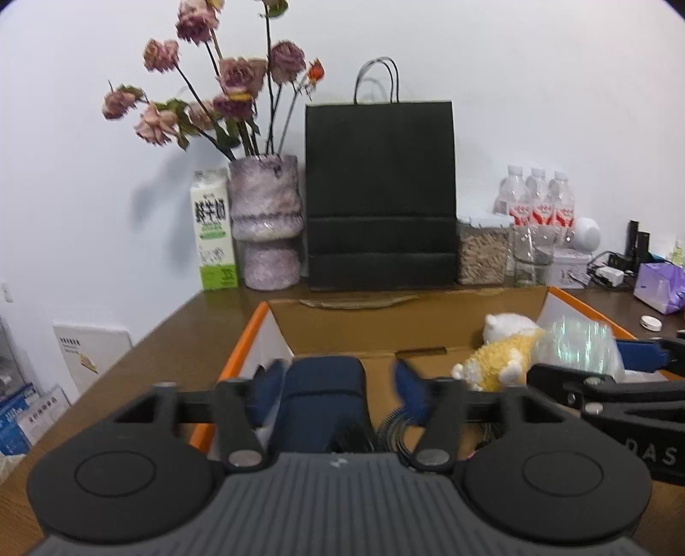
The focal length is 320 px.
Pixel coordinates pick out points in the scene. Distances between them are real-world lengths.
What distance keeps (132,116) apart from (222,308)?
565mm

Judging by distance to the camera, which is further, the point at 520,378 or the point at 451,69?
the point at 451,69

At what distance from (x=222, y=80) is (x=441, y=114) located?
0.35 metres

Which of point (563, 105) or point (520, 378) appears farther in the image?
point (563, 105)

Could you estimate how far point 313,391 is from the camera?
246 millimetres

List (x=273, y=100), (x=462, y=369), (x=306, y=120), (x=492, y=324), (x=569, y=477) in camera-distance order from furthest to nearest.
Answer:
(x=306, y=120) > (x=273, y=100) > (x=492, y=324) > (x=462, y=369) > (x=569, y=477)

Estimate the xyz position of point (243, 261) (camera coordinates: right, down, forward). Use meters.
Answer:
(-0.193, -0.050, 0.619)

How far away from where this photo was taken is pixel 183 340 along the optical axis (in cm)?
39.9

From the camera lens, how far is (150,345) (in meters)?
0.38

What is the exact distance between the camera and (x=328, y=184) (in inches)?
20.49

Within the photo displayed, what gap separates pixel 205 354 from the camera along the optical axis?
1.199 feet

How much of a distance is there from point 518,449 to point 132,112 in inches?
35.61

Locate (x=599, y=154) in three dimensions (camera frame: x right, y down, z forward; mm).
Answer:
(632, -322, 534)

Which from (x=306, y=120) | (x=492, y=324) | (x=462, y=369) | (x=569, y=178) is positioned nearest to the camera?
(x=462, y=369)

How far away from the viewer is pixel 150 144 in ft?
2.02

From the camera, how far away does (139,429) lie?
60 millimetres

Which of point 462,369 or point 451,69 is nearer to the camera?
point 462,369

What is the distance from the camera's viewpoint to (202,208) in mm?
554

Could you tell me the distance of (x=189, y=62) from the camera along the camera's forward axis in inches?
21.38

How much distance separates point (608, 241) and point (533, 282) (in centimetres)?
36.7

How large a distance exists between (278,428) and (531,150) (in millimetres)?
701

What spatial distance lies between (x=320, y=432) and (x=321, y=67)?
1.452 ft

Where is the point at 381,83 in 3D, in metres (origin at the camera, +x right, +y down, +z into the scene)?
(0.083, -0.409, 0.549)
